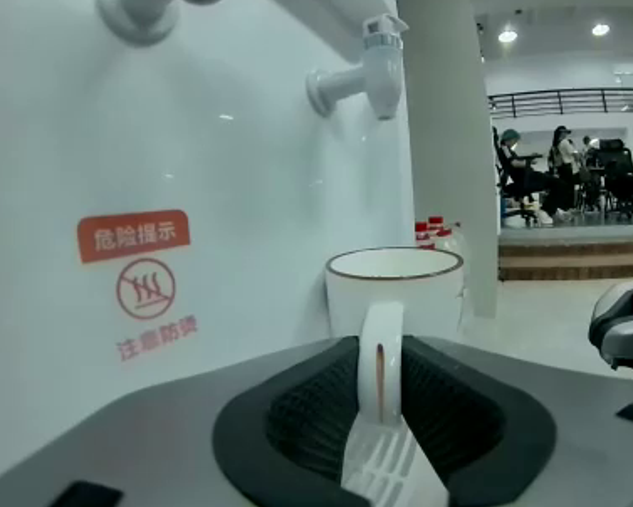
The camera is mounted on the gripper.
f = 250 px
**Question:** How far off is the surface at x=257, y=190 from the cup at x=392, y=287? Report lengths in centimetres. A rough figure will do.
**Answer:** 8 centimeters

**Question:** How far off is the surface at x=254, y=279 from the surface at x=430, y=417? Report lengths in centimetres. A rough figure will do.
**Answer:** 10 centimeters

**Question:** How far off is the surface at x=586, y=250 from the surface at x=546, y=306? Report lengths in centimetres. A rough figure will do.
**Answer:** 94 centimeters

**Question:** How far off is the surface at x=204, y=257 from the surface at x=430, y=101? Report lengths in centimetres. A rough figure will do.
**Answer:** 142 centimeters

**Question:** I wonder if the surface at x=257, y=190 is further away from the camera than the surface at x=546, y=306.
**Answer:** Nope

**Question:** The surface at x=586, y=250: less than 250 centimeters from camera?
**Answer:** Yep

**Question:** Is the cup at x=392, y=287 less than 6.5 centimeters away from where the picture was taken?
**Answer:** Nope

